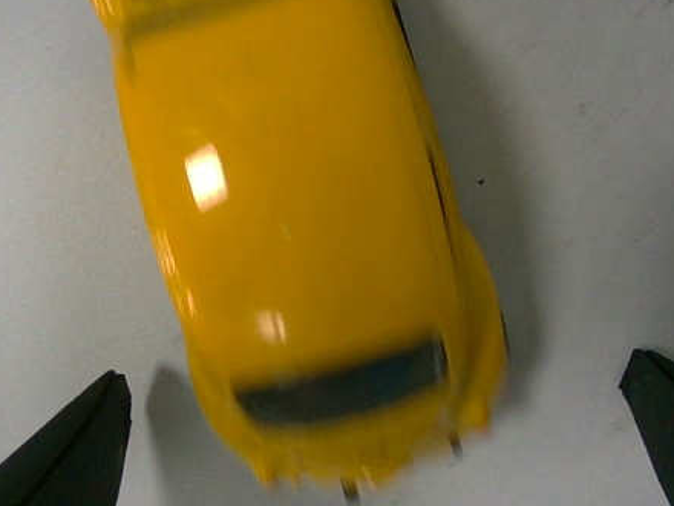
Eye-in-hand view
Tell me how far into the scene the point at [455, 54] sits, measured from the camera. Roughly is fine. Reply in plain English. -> Around 10 cm.
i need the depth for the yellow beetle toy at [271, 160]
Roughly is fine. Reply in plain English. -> The depth is 7 cm.
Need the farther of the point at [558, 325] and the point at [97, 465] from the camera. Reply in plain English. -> The point at [558, 325], I'd say.
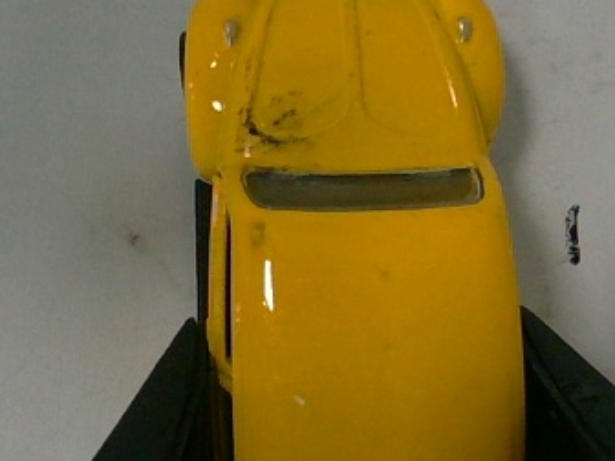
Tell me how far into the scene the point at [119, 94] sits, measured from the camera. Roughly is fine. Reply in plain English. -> Around 12 cm.
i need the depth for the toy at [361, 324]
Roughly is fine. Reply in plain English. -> The depth is 8 cm.
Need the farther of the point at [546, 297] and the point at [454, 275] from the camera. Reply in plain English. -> The point at [546, 297], I'd say.
